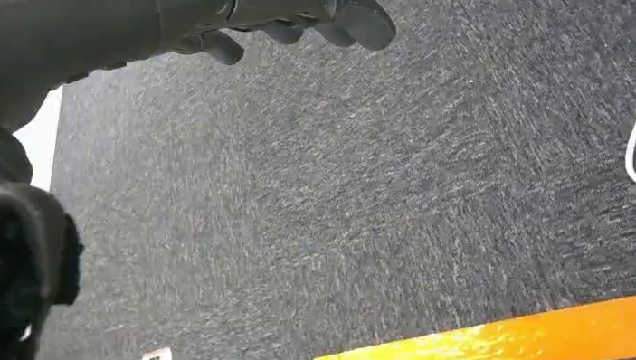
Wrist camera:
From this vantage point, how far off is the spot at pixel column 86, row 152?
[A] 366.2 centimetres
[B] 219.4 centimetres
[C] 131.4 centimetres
C
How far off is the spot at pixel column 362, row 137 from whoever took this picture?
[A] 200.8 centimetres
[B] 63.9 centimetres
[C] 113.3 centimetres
B
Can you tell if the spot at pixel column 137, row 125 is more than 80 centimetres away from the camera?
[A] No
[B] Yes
B
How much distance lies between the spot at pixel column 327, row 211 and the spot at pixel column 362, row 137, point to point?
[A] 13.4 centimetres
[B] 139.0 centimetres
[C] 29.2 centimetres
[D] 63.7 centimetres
A
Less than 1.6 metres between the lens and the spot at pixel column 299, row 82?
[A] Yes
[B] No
A
